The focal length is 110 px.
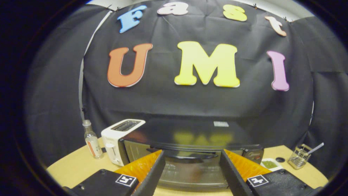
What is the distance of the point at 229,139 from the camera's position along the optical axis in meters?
0.222

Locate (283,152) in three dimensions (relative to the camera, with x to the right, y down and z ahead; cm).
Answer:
(53.8, 30.6, 29.2)

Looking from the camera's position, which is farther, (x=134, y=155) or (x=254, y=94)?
(x=254, y=94)

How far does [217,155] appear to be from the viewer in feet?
0.578

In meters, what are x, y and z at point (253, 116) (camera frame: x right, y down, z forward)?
(0.430, 0.107, 0.497)

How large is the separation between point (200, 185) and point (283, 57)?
0.892m

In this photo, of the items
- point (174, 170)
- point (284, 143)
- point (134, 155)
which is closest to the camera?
point (174, 170)

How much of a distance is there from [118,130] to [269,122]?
0.767 m

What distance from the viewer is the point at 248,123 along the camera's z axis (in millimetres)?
502

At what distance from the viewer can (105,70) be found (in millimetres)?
643

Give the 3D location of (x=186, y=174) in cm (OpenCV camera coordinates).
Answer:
(1.9, 19.2, 19.6)

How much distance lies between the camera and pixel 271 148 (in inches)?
14.39

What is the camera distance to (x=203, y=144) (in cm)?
20.9

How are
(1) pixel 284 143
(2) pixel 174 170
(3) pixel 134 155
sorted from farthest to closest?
(1) pixel 284 143, (3) pixel 134 155, (2) pixel 174 170

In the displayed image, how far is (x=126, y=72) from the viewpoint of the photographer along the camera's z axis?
62.6cm

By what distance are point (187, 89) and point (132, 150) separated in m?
0.429

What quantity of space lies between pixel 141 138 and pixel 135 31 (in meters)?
0.770

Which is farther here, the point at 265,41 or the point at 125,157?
the point at 265,41

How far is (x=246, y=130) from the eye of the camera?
1.654 feet

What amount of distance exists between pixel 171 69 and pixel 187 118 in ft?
1.007

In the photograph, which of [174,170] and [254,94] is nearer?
[174,170]

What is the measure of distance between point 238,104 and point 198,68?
30.0 centimetres

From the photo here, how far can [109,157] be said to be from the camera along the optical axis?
324 millimetres
